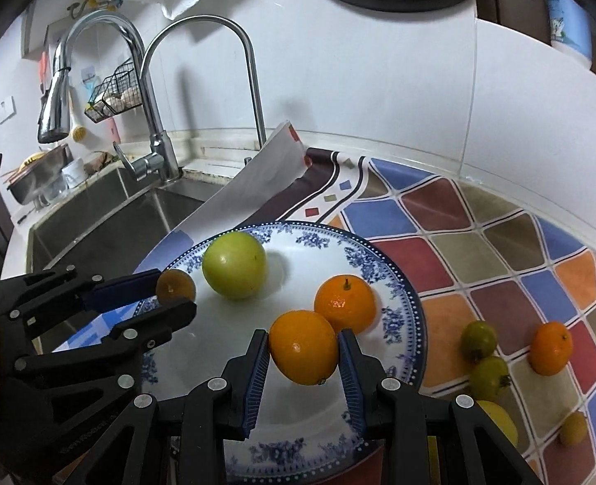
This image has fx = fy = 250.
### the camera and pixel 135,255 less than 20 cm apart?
no

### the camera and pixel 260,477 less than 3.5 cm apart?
no

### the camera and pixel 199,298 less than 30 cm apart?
yes

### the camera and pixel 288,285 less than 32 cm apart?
yes

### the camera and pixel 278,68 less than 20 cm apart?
no

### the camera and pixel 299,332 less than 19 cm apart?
yes

